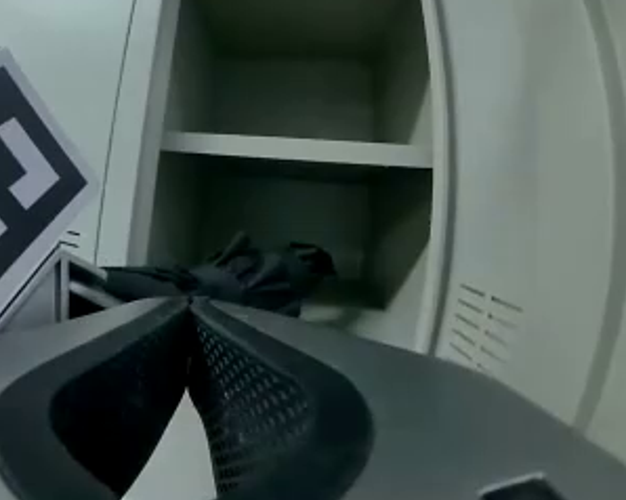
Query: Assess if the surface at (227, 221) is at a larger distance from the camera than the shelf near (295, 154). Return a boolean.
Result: true
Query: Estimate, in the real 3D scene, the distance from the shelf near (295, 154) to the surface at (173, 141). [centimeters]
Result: 12 centimeters
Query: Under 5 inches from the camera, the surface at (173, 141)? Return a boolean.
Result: false
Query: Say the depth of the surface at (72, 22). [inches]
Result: 8 inches
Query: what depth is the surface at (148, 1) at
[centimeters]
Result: 20 centimeters
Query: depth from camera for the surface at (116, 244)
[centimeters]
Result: 23 centimeters
